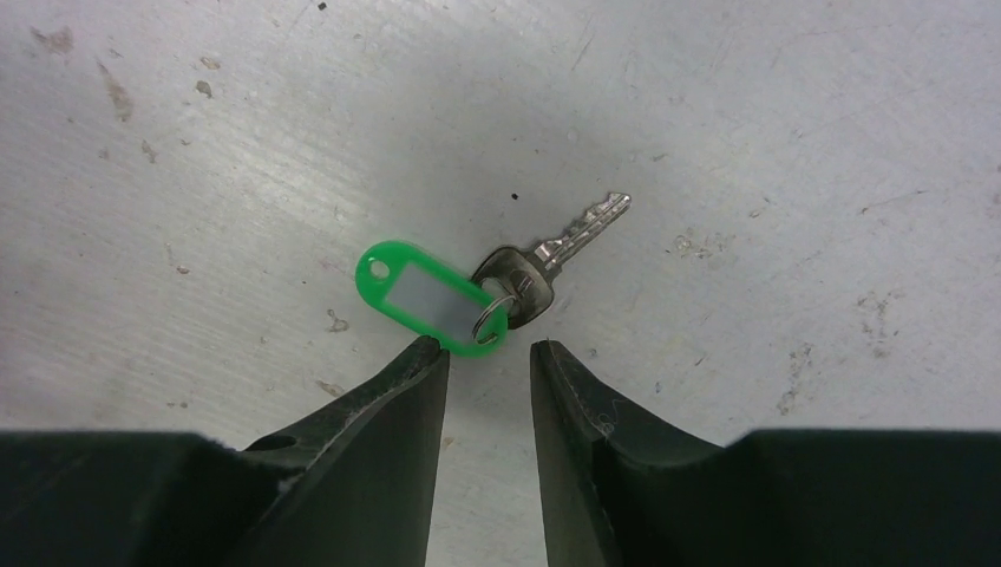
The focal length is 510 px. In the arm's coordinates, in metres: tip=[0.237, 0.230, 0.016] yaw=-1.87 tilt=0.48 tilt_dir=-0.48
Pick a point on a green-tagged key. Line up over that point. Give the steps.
Green-tagged key: at (422, 294)
Spot straight below the gripper: (483, 331)
Offset right in the image ≈ -0.018 m
Offset up in the image ≈ 0.012 m
Image right, in the arm's axes = (cos(yaw), sin(yaw)) = (cos(-1.87), sin(-1.87)) = (-0.295, -0.956)
Image up, in the arm's axes = (-sin(yaw), cos(yaw)) = (0.956, -0.295)
Move = offset right * image right + offset up * image up = -0.018 * (-0.295, -0.956) + 0.012 * (0.956, -0.295) = (0.017, 0.014) m
Goal = tip + move = (0.237, 0.230) + (0.017, 0.014) = (0.254, 0.244) m
Length of the move = sqrt(0.017^2 + 0.014^2) = 0.022 m
Lined up to begin with (within 0.02 m)? 0.022 >= 0.02, so no
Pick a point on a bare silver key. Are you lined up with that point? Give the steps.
Bare silver key: at (527, 271)
Spot straight below the gripper: (483, 331)
Offset right in the image ≈ 0.013 m
Offset up in the image ≈ 0.019 m
Image right, in the arm's axes = (cos(yaw), sin(yaw)) = (cos(-1.87), sin(-1.87)) = (-0.295, -0.956)
Image up, in the arm's axes = (-sin(yaw), cos(yaw)) = (0.956, -0.295)
Move = offset right * image right + offset up * image up = 0.013 * (-0.295, -0.956) + 0.019 * (0.956, -0.295) = (0.014, -0.018) m
Goal = tip + move = (0.237, 0.230) + (0.014, -0.018) = (0.251, 0.212) m
Length of the move = sqrt(0.014^2 + (-0.018)^2) = 0.023 m
Lined up (within 0.02 m)? 0.023 >= 0.02, so no
